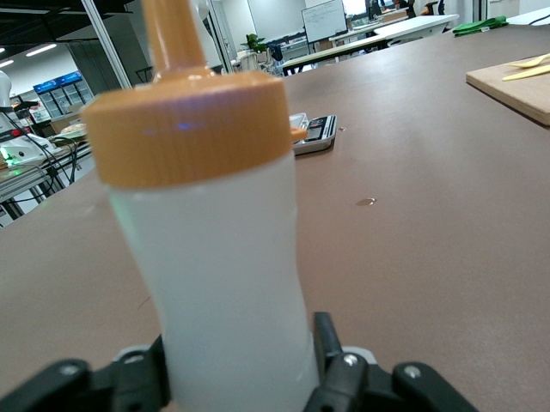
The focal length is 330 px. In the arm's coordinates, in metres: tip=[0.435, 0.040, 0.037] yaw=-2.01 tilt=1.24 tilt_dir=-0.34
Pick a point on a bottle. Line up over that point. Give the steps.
Bottle: at (219, 258)
Where the gripper would land: (281, 386)
Offset right in the picture ≈ 0.014 m (measured in the arm's xy plane; from this camera angle, the point appears left of the landing spot)
Offset up in the picture ≈ -0.040 m (measured in the arm's xy plane; from this camera angle, the point appears above the landing spot)
Picture right, in the arm's axes = (cos(yaw), sin(yaw)) = (cos(-2.01), sin(-2.01)) = (-0.425, -0.905)
Picture up, in the arm's axes = (-sin(yaw), cos(yaw)) = (0.905, -0.425)
Move = offset right × picture right + offset up × picture up = 0.014 × (-0.425, -0.905) + (-0.040) × (0.905, -0.425) = (-0.042, 0.004) m
New position = tip + move = (0.435, 0.040) + (-0.042, 0.004) = (0.393, 0.044) m
Distance to move = √((-0.042)² + 0.004²) = 0.042 m
Lined up before moving (within 0.02 m)? 0.042 ≥ 0.02, so no
